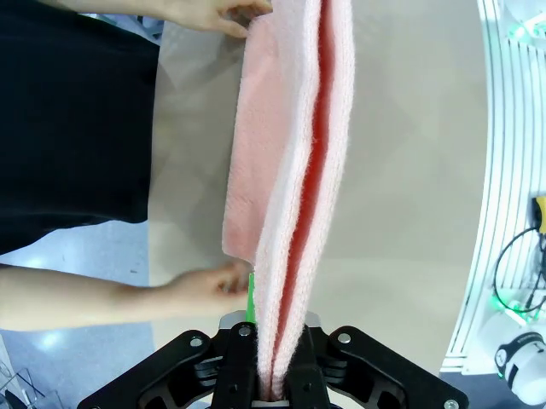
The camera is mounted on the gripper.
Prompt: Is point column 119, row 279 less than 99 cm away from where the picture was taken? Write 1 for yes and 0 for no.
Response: 0

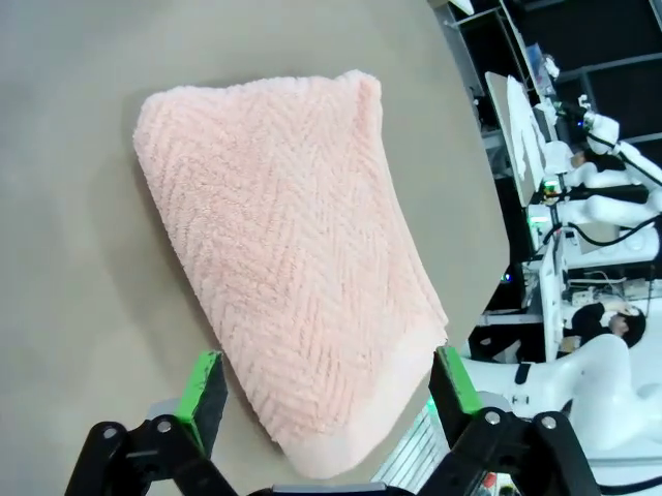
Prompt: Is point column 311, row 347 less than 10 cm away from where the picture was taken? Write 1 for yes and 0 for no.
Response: 0

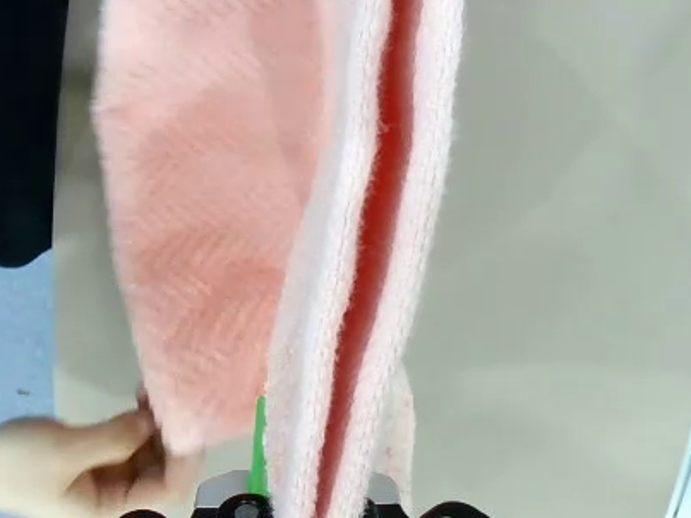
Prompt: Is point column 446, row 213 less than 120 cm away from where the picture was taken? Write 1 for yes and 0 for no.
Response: 1

